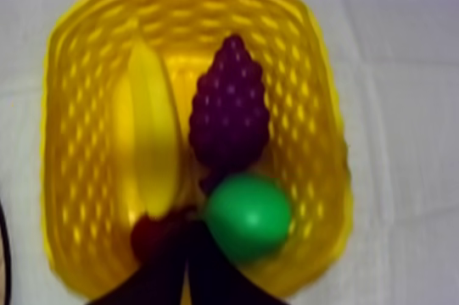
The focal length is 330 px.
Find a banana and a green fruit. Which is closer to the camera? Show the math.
Banana: pixel (155, 114), depth ≈ 25.9 cm
Green fruit: pixel (248, 207), depth ≈ 21.7 cm
Comparison: 21.7 < 25.9
Answer: green fruit
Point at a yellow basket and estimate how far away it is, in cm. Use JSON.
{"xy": [187, 24], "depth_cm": 25.4}
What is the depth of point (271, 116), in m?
0.27
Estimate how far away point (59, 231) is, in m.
0.18
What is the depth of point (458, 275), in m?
0.26
